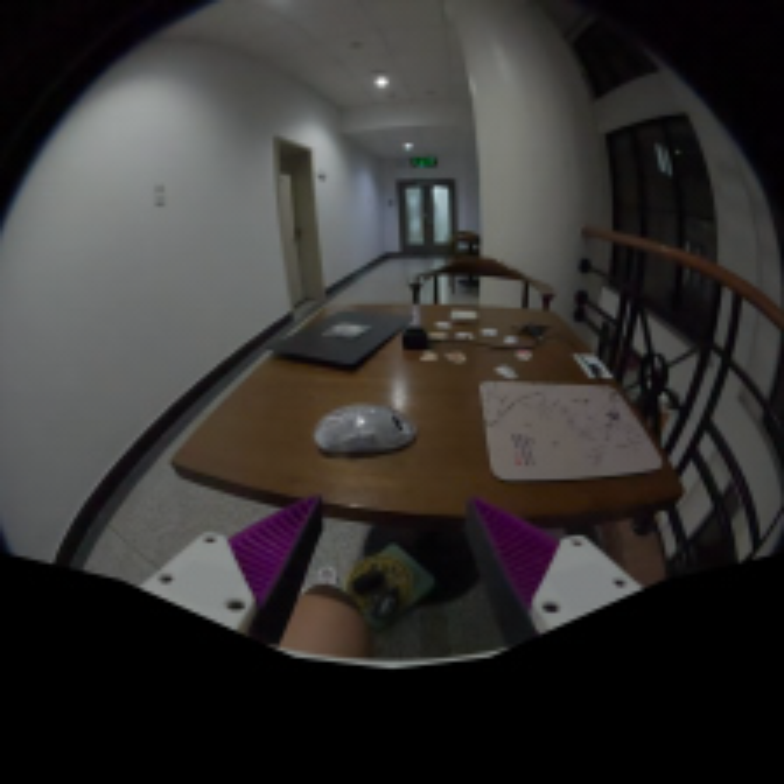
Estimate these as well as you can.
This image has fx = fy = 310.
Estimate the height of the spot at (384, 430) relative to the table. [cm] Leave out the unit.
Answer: 1.9
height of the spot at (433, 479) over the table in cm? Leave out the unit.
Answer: 0.0
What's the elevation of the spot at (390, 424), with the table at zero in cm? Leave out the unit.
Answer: 2.0
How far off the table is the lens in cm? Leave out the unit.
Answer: 25.4
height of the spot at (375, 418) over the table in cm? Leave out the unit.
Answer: 2.5
